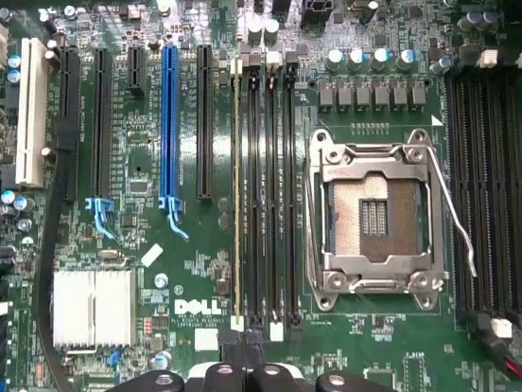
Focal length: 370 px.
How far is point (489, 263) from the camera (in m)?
0.203
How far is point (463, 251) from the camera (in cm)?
20.3
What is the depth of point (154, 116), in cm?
22.2
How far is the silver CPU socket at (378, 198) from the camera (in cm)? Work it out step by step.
Actual size ~ 8.3 cm
Edge pixels: (378, 144), (378, 293)
Size in pixels = 293 - 144 = 149 px
Depth = focal length * actual size / size in pixels = 370 * 8.3 / 149 = 20.6 cm
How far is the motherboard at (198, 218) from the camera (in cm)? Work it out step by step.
Actual size ~ 26.7 cm
Edge pixels: (2, 218), (469, 218)
Size in pixels = 469 - 2 = 467 px
Depth = focal length * actual size / size in pixels = 370 * 26.7 / 467 = 21.2 cm
